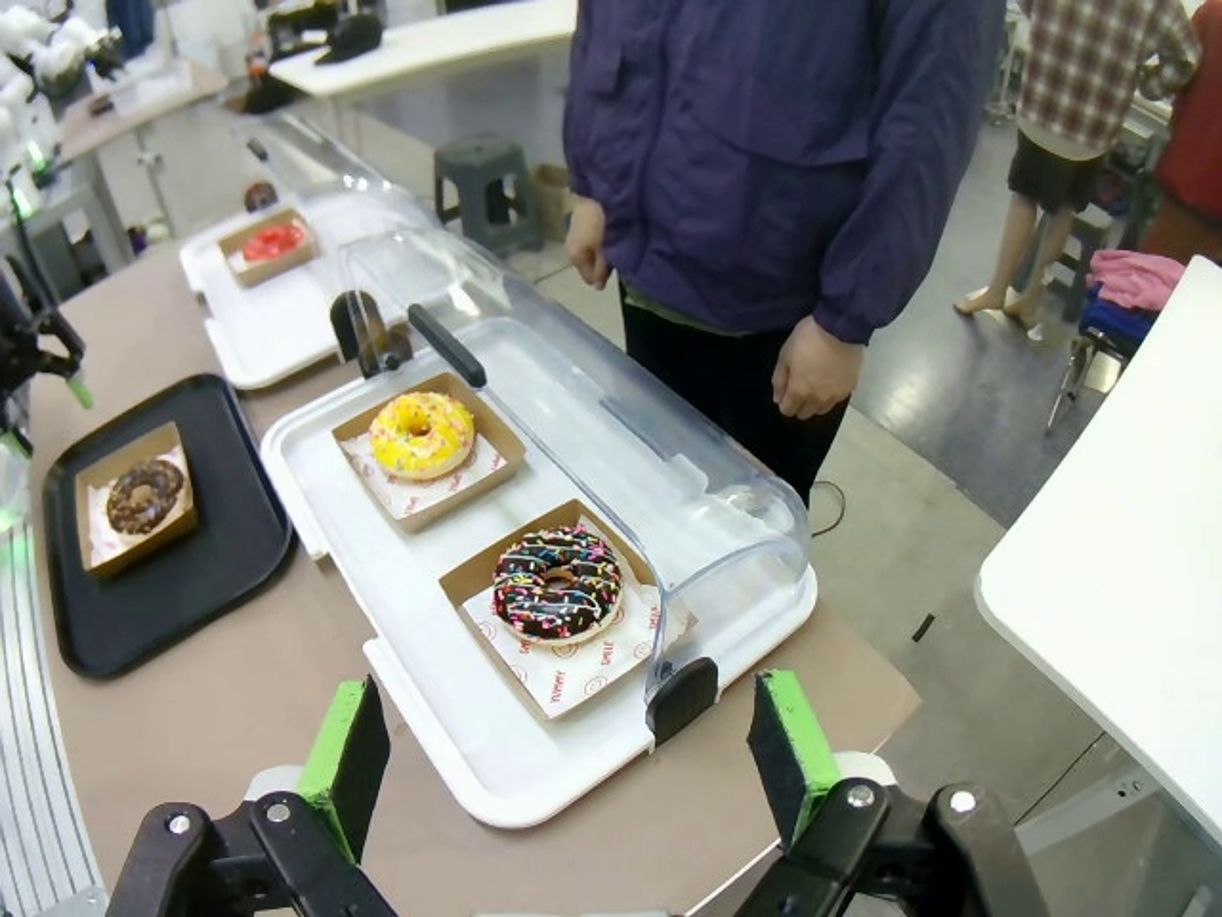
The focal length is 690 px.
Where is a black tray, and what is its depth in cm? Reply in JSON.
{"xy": [117, 621], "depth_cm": 50.0}
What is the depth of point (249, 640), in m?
0.50
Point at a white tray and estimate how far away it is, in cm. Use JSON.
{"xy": [510, 765], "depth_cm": 42.9}
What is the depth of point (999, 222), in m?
2.82
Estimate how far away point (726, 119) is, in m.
0.55
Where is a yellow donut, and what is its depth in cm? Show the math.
Position in the image: (422, 434)
Edges: (371, 435), (474, 435)
Span in pixels = 474 − 371 = 103 px
Physical span ≈ 9.4 cm
Depth = focal length × physical span / span in pixels = 690 × 9.4 / 103 = 63.0 cm
